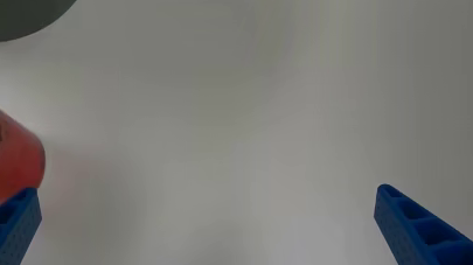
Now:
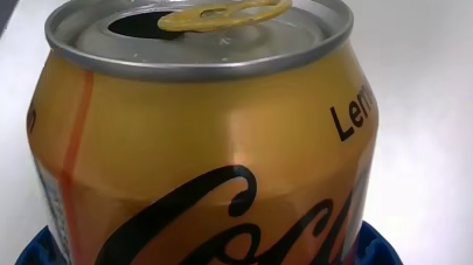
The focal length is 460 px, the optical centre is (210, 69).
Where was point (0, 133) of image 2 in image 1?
out of view
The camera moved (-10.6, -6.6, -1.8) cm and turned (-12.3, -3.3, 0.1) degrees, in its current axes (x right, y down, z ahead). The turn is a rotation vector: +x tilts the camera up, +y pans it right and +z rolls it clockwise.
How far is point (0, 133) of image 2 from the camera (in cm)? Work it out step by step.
Match in image 1: out of view, so can't triangulate
Depth ≈ 38.6 cm
